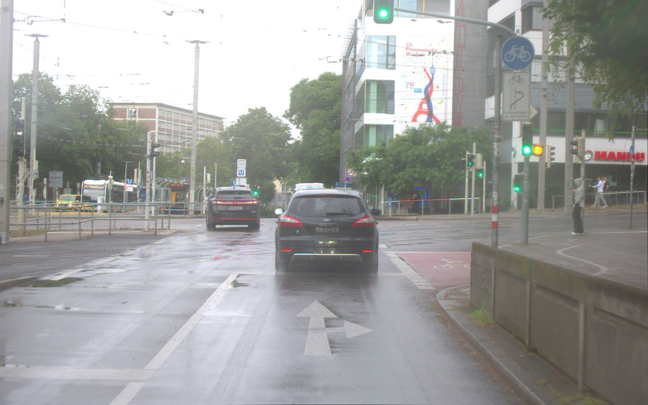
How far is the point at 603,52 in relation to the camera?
14.6m

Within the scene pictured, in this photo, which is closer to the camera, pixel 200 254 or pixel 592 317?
pixel 592 317

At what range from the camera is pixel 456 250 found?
27079 millimetres

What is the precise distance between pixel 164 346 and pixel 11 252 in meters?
14.7

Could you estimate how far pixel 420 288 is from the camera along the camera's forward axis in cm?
1685

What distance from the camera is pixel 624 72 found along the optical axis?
48.0ft

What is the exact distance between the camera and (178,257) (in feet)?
76.5

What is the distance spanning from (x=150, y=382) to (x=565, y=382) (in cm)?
302

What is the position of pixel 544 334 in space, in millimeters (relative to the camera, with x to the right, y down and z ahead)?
(1894, 1155, 9837)

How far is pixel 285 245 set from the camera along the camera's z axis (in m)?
19.2

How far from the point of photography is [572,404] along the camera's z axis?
7.54 metres

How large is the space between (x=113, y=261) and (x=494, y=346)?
42.7ft

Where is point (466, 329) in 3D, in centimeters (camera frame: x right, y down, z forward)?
(153, 138, 1221)

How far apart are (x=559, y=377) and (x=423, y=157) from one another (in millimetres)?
64749

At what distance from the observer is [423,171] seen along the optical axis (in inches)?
2885

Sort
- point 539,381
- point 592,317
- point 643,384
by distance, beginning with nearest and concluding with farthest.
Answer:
point 643,384
point 592,317
point 539,381

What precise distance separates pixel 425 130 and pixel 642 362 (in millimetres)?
67922

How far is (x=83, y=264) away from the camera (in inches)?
812

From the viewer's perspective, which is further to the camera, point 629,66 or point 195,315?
point 629,66

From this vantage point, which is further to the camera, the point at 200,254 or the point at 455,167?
the point at 455,167

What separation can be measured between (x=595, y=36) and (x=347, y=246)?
606cm

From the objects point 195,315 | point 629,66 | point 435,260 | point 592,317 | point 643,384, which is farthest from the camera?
point 435,260

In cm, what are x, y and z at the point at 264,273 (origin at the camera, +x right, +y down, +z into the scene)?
(-96, 124, 1911)
